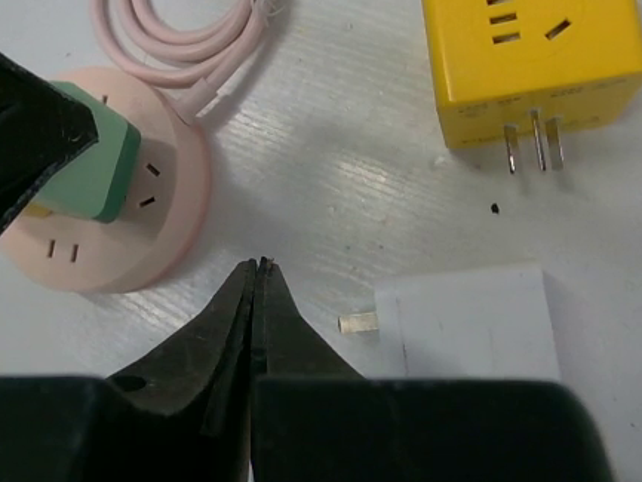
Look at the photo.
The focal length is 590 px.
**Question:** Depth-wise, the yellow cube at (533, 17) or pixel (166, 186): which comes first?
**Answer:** yellow cube at (533, 17)

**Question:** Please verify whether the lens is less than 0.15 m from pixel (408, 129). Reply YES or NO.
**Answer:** NO

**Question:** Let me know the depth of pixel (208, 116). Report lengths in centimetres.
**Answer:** 26.2

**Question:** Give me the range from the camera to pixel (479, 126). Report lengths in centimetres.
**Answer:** 20.1

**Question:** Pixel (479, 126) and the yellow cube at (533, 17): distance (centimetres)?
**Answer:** 4.1

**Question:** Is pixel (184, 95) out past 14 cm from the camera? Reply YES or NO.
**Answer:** YES

